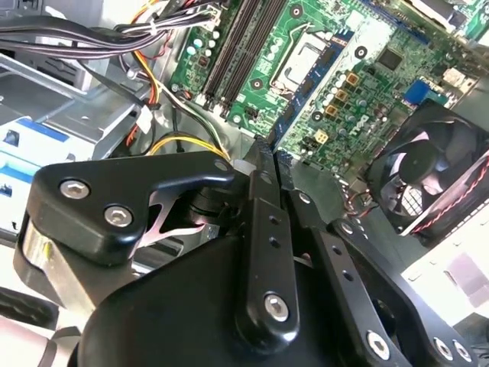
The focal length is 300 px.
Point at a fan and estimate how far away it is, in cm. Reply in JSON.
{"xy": [437, 145], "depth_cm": 23.7}
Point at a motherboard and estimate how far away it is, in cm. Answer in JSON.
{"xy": [393, 59], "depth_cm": 29.4}
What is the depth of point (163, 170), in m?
0.098
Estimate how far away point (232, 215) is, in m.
0.112
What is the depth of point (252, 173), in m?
0.123
